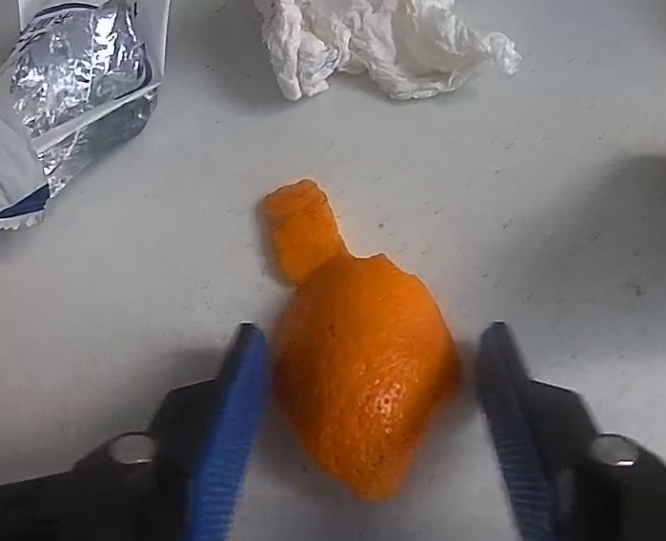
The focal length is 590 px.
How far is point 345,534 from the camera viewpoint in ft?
0.39

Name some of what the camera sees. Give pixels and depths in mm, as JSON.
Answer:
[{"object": "orange peel", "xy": [364, 376], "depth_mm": 115}]

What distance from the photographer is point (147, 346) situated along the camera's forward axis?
14.2 centimetres

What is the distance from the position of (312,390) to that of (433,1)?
0.11 meters

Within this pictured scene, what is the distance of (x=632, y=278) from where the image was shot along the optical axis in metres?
0.13

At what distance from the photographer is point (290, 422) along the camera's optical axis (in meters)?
0.12

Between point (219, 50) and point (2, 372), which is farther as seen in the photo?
point (219, 50)

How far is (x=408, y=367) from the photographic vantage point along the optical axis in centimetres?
11.6

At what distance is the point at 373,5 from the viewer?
0.15 meters

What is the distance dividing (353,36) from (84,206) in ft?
0.31

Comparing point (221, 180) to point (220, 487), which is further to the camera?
point (221, 180)

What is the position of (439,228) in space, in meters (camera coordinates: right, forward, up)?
(0.026, 0.144, 0.010)

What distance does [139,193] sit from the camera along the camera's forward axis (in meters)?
0.16

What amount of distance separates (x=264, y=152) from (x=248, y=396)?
77 mm

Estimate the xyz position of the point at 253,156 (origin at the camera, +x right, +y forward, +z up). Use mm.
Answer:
(-22, 161, 31)

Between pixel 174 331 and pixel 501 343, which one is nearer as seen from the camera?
pixel 501 343

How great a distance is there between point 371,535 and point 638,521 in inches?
2.63

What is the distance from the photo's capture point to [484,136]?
0.501ft
